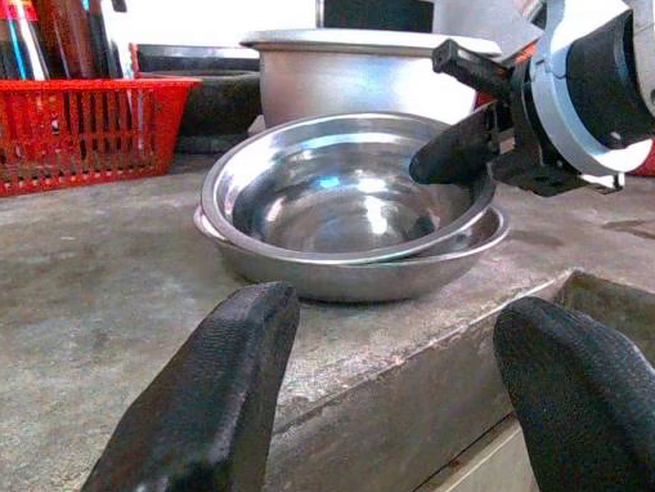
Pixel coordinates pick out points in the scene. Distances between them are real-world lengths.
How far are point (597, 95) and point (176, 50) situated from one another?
0.620 meters

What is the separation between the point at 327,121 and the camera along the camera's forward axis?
0.298 metres

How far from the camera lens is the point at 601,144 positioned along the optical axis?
207 mm

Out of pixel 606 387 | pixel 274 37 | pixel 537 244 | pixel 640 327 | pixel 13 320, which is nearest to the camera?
pixel 606 387

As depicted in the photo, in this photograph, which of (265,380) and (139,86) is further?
(139,86)

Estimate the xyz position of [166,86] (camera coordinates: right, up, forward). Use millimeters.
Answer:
(-137, 135, 449)

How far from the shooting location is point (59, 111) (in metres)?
0.411

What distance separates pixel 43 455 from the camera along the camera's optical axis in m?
0.150

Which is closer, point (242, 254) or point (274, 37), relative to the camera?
point (242, 254)

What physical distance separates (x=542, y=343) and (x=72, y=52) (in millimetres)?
465

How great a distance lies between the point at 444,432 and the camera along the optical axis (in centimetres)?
24.1

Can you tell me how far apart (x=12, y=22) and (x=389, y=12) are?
64.8 cm

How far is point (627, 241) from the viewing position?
0.335 metres

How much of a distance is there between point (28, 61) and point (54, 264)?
21.8cm

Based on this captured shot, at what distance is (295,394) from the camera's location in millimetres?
178

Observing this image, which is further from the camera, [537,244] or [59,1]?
[59,1]

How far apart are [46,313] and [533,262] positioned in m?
0.255

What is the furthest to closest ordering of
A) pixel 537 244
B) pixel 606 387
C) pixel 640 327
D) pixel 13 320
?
1. pixel 537 244
2. pixel 640 327
3. pixel 13 320
4. pixel 606 387

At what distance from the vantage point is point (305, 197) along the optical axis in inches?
11.79

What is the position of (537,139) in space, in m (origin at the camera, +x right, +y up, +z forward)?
(0.090, 0.045, 0.216)

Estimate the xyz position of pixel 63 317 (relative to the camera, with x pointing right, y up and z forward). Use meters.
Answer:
(-0.115, -0.031, 0.228)

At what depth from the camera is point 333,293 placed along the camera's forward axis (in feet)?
0.763
